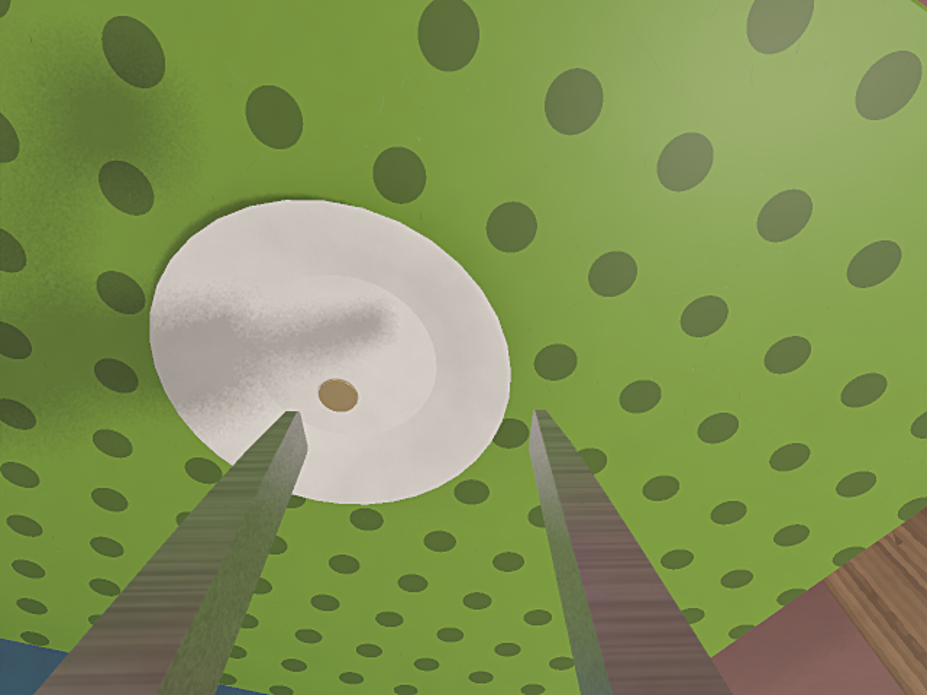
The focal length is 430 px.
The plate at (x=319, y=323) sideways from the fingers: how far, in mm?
That's 59 mm left.
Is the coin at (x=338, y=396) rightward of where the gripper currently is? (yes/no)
No.
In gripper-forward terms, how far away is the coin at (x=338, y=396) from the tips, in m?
Close to 0.10 m.
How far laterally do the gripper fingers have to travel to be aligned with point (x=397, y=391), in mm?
Probably 21 mm left.
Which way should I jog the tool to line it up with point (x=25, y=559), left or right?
Looks like left.
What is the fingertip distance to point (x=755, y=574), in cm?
Close to 34 cm.
